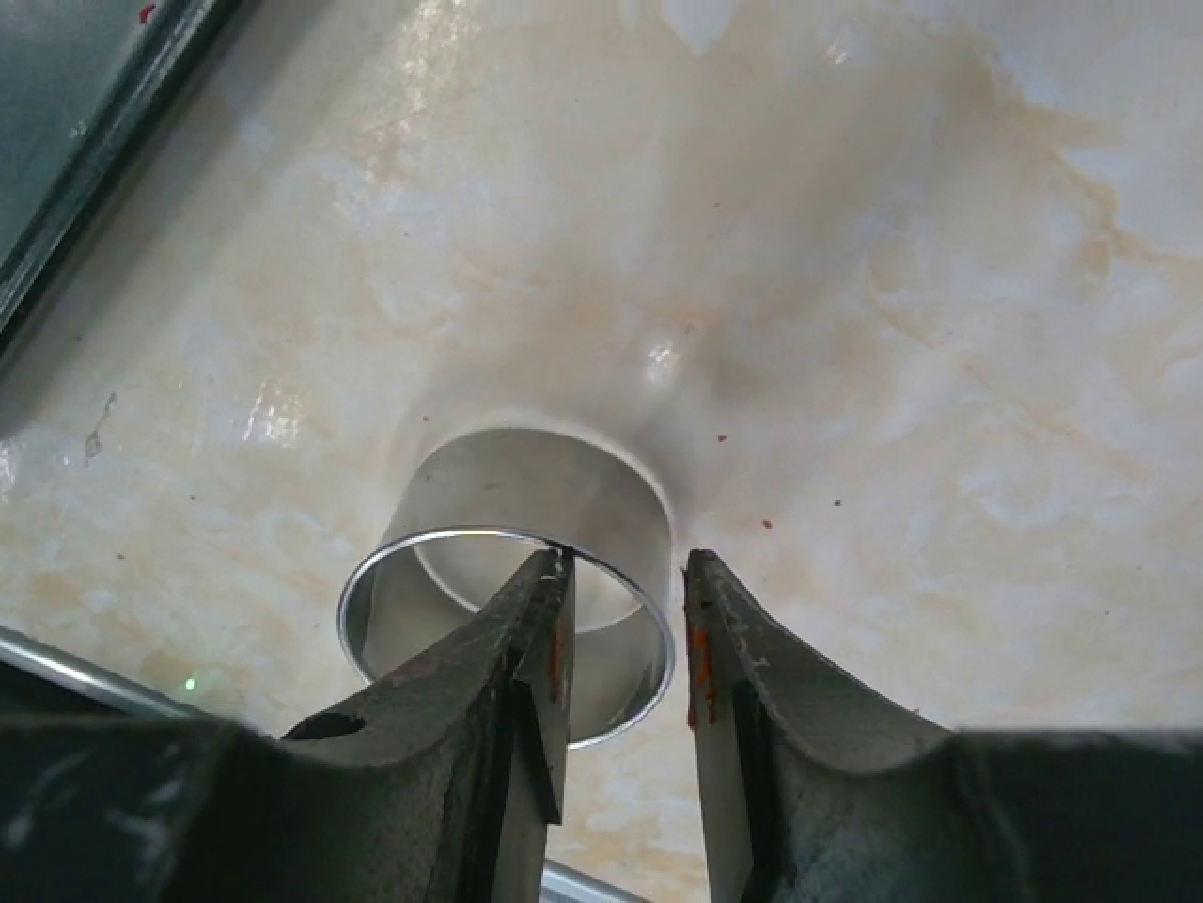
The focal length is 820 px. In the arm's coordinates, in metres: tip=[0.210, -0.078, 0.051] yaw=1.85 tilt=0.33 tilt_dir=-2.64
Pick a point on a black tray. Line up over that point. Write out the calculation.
Black tray: at (6, 93)
Going straight down, the gripper lands at: (642, 450)
Error right in the picture ≈ -0.122 m
Error up in the picture ≈ 0.074 m
Picture right, in the arm's axes = (cos(yaw), sin(yaw)) = (cos(1.85), sin(1.85)) = (-0.276, 0.961)
Picture up, in the arm's axes = (-sin(yaw), cos(yaw)) = (-0.961, -0.276)
Move = error right · picture right + error up · picture up = -0.122 · (-0.276, 0.961) + 0.074 · (-0.961, -0.276) = (-0.037, -0.138) m
Goal = tip + move = (0.210, -0.078) + (-0.037, -0.138) = (0.173, -0.216) m
Distance to move = √((-0.037)² + (-0.138)²) = 0.143 m
Lined up already (within 0.02 m)? 0.143 ≥ 0.02, so no
